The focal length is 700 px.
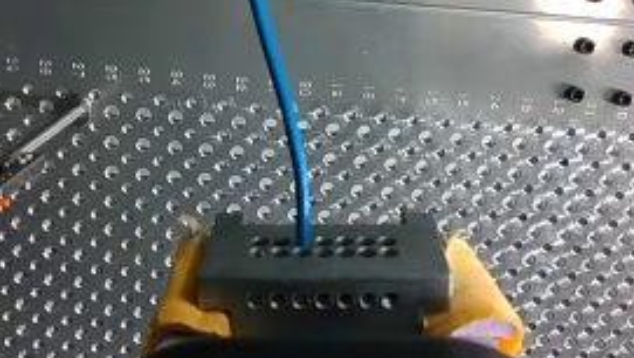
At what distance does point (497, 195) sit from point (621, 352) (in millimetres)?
153

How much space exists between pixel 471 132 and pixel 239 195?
155 mm

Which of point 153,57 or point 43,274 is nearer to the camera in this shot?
point 153,57

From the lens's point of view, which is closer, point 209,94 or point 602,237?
point 209,94

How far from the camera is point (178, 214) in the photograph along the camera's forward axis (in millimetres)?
465

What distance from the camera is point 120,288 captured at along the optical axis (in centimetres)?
48.2

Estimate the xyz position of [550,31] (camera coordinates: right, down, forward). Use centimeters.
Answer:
(14.2, -8.9, 42.8)

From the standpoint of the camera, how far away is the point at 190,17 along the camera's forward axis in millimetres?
423

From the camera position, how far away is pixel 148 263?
47.6 cm

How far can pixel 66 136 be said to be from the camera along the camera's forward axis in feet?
1.47

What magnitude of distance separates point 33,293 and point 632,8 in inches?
16.83

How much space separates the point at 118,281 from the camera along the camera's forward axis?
18.90 inches

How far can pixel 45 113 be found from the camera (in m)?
0.44

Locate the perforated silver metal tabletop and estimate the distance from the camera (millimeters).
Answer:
(104, 17), 422 millimeters

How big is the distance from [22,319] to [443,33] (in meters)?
0.34

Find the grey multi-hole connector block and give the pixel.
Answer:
(324, 272)

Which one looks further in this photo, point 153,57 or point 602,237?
point 602,237

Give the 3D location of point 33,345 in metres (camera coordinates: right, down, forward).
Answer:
(-0.198, 0.116, 0.496)

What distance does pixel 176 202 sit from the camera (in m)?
0.46
